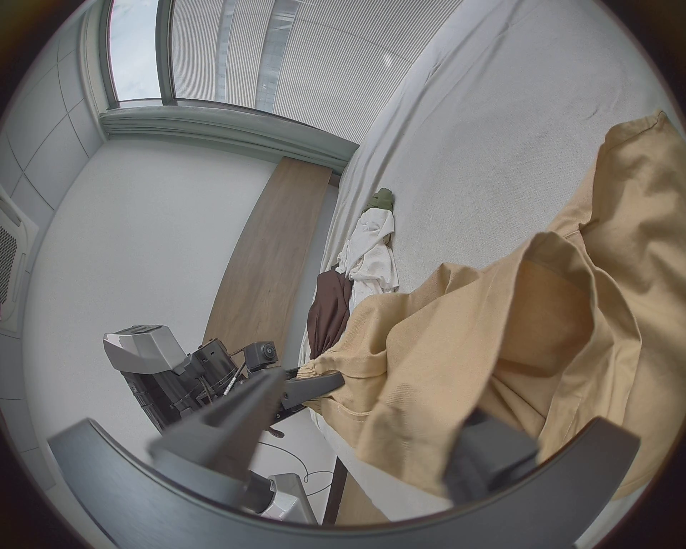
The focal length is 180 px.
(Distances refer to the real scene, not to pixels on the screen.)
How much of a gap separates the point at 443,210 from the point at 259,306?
86.2 cm

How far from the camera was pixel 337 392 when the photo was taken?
0.146 metres

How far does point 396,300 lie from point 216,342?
0.789 feet

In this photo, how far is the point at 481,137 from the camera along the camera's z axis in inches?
7.38

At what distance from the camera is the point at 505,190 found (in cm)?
15.4

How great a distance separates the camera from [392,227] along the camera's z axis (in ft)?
1.220

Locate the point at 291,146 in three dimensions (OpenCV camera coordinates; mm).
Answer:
(-345, -882, 1090)

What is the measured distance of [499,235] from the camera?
0.517 feet

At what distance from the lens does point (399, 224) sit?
14.31 inches

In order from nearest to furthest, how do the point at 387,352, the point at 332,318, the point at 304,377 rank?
the point at 387,352
the point at 304,377
the point at 332,318

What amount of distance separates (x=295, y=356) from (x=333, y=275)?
0.518m

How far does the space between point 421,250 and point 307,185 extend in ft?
3.652

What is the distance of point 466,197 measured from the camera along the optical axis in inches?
8.32

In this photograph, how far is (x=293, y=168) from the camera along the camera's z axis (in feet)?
3.897

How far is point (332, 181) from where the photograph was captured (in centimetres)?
131.8

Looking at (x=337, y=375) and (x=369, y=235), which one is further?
(x=369, y=235)

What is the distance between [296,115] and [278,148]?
26.8cm

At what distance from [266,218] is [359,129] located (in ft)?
2.807

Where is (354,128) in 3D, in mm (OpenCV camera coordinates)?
(82, -990, 1053)

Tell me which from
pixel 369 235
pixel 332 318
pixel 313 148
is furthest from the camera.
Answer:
pixel 313 148

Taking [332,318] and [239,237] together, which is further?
[239,237]

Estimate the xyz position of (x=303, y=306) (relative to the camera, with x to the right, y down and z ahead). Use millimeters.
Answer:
(-196, 158, 926)

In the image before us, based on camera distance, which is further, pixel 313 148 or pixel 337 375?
pixel 313 148
